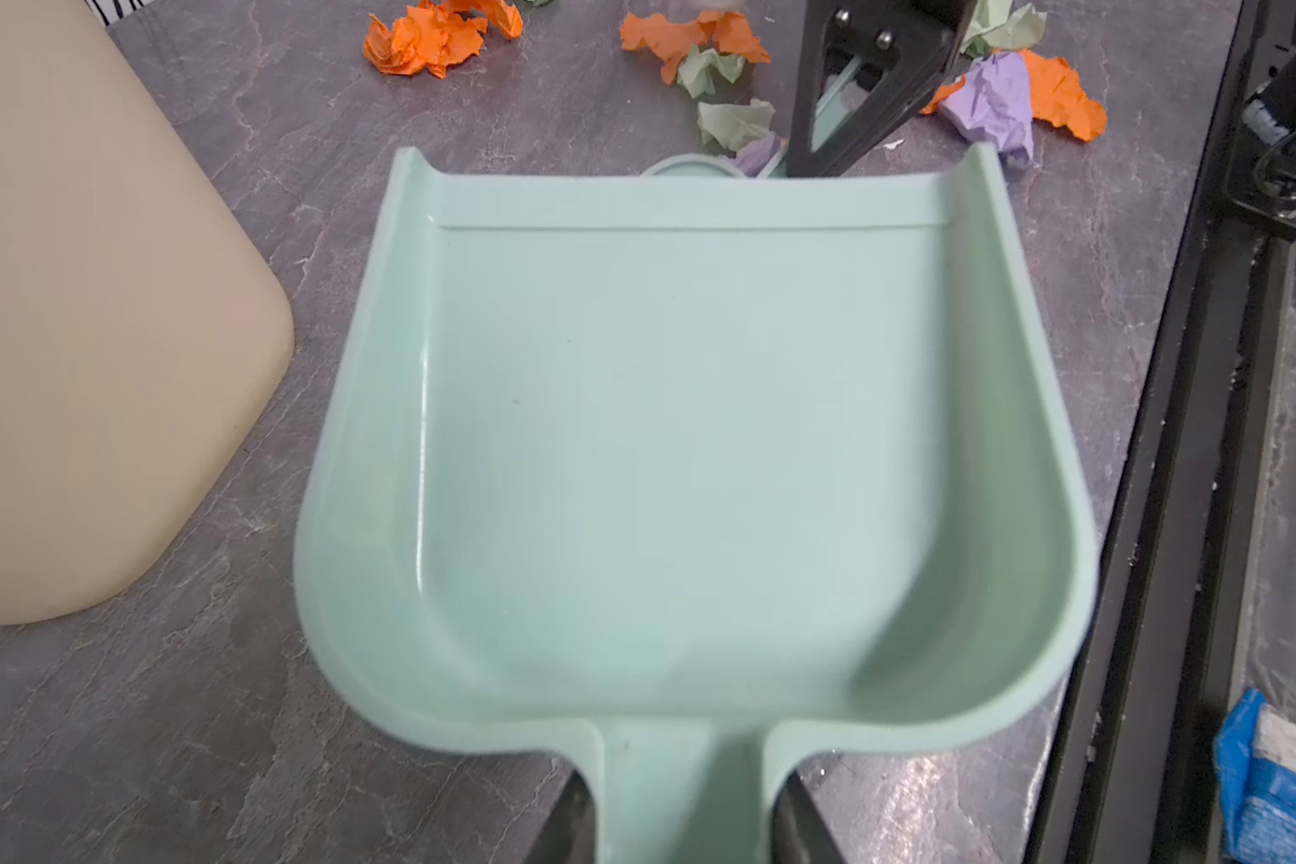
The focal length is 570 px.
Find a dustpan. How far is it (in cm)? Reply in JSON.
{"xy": [689, 437], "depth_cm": 13.1}
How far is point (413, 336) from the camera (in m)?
0.132
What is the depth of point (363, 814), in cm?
21.6
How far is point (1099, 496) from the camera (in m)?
0.285
